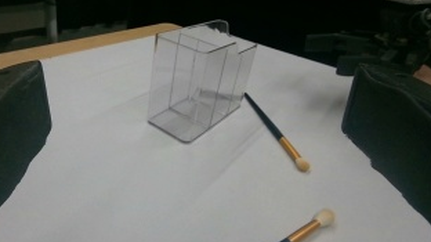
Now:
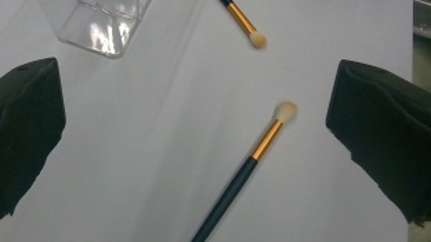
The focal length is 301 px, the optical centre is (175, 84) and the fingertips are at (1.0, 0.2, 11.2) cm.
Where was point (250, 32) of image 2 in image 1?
[296, 158]
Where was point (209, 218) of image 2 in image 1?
out of view
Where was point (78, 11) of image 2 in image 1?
[167, 112]
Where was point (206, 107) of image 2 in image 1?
[250, 194]
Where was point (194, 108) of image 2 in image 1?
[238, 192]
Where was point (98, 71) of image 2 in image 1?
[169, 147]
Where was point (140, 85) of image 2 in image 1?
[198, 164]
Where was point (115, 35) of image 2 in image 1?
[189, 131]
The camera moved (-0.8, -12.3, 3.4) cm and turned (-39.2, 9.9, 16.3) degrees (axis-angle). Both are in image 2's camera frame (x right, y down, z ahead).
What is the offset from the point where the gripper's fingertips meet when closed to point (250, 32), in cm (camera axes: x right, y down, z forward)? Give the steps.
Same point in image 1: (296, 158)
Lens distortion: small
Without the rotation = (296, 158) rotated by (39.2, -9.9, -16.3) degrees = (233, -88)
Parallax in y = -88 - 32 = -120 px
Pixels from centre = -88 - 84 = -172 px
Depth = (focal length * move down - pixels from centre * move ahead) / parallax = (301 * (-12.3) - (-172) * 3.4) / (-120) = (-3702.3 - (-584.8)) / (-120) = -3117.5 / (-120) = 26.0 cm
Right of the camera = (x - centre x) * depth / focal length = (250 - 175) * 26.0 / 301 = 6.5 cm
Down from the camera = (y - centre y) * depth / focal length = (32 - 84) * 26.0 / 301 = -4.5 cm
Offset = (right, down, depth) - fingertips = (6.5, -4.5, 26.0) - (1.0, 0.2, 11.2) = (5.5, -4.7, 14.8) cm
Between the fingers? no
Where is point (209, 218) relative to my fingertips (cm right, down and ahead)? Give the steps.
Same point in image 1: out of view, so can't triangulate
Estimated depth: about 19.3 cm
Right of the camera = (x - centre x) * depth / focal length = (209 - 175) * 19.3 / 301 = 2.2 cm
Down from the camera = (y - centre y) * depth / focal length = (218 - 84) * 19.3 / 301 = 8.6 cm
Offset = (right, down, depth) - fingertips = (2.2, 8.6, 19.3) - (1.0, 0.2, 11.2) = (1.2, 8.4, 8.1) cm
Between the fingers? no
